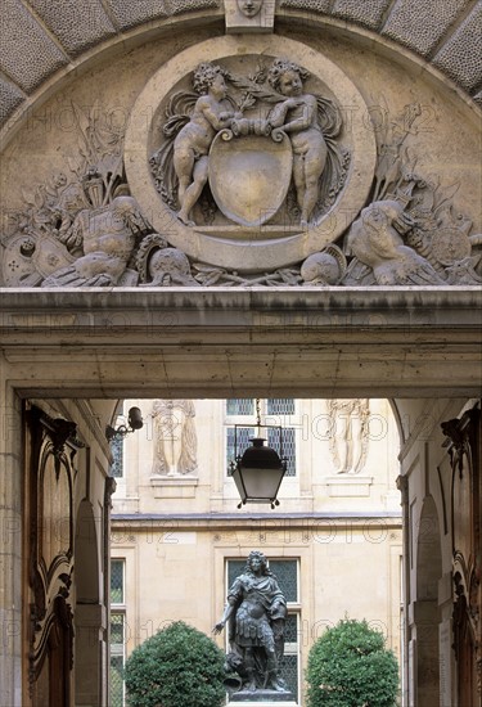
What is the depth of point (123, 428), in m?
14.602
